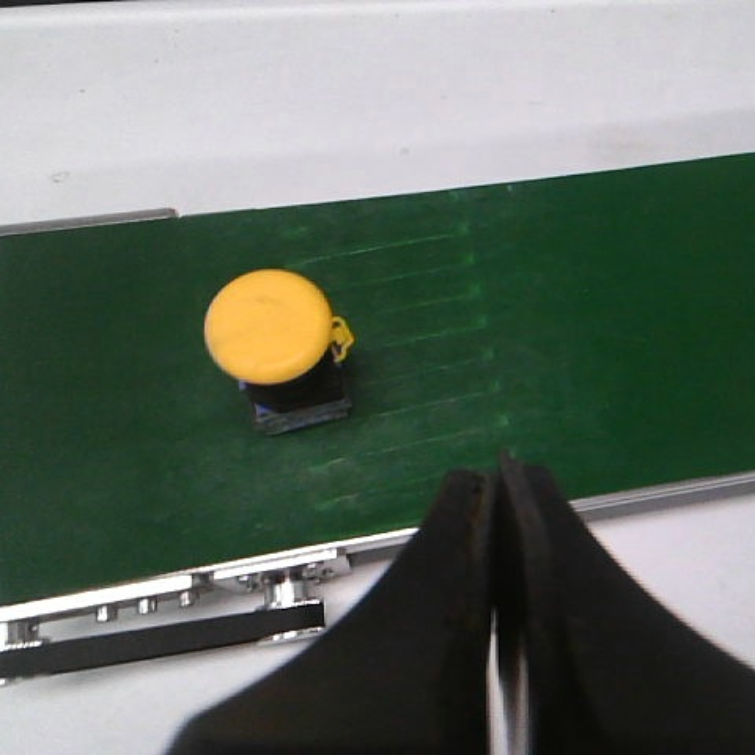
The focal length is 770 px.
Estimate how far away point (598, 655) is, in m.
0.068
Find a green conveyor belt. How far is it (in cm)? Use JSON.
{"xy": [590, 323], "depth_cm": 32.9}
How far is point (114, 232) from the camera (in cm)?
32.2
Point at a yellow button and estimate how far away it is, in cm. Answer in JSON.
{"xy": [268, 323], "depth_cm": 23.6}
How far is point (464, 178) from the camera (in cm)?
42.9
